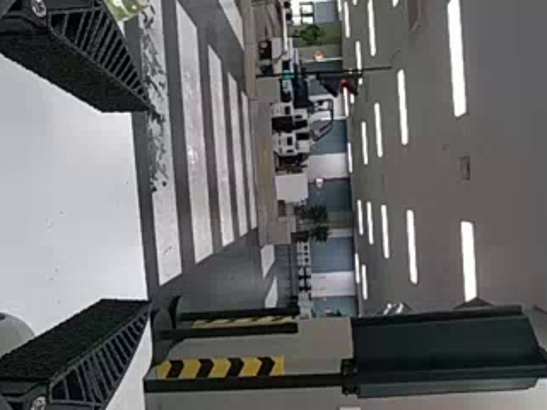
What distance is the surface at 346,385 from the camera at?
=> approx. 141.3 cm
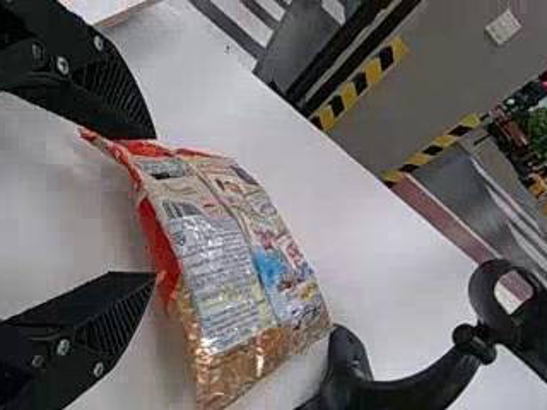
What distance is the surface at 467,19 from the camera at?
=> approx. 185.3 cm
